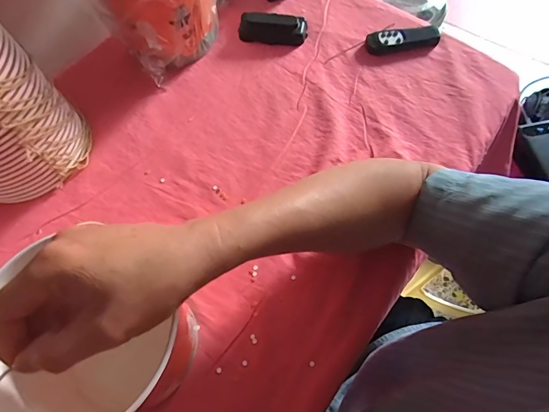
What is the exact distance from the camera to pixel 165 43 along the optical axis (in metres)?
0.526

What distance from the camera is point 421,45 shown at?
57.0 centimetres

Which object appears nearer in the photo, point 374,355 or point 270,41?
point 374,355

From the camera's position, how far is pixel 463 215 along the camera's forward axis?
311mm

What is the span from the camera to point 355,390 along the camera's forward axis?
1.437ft

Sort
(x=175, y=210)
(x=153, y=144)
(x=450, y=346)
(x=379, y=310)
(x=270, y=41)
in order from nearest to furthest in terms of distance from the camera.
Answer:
(x=450, y=346)
(x=379, y=310)
(x=175, y=210)
(x=153, y=144)
(x=270, y=41)

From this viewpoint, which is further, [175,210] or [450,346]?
[175,210]

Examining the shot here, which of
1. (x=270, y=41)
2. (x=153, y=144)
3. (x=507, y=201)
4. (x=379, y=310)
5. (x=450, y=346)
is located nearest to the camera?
(x=507, y=201)

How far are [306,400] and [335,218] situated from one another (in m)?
0.199

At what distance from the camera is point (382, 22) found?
0.607 m

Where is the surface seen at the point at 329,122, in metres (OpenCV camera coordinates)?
(0.079, -0.118, 0.516)

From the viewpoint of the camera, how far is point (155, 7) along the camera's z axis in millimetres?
481

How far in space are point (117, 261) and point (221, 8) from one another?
0.532 meters

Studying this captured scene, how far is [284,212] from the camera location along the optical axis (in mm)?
294

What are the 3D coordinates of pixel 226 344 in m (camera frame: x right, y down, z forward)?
(-0.052, 0.150, 0.400)

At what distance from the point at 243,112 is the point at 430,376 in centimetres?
40.4

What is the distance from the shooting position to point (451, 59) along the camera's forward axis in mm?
565

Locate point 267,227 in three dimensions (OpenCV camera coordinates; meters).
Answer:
(-0.005, 0.017, 0.281)

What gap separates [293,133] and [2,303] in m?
0.381

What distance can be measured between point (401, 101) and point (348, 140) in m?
0.106

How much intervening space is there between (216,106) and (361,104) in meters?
0.212

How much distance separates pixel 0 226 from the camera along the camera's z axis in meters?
0.481

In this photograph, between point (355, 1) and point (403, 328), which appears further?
point (355, 1)
